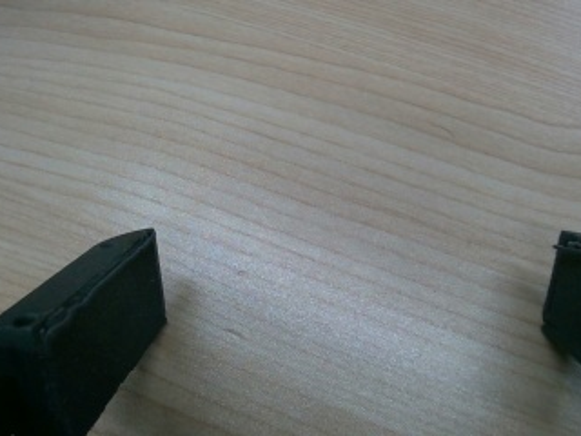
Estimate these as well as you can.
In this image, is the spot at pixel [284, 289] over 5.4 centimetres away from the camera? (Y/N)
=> Y.
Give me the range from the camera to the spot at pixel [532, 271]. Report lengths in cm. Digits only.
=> 9.7
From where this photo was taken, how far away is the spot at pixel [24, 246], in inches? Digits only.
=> 4.3
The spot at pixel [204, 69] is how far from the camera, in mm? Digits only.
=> 136
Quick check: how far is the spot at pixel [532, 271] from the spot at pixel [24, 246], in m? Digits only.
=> 0.135
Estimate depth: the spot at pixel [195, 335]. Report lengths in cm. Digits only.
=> 9.6
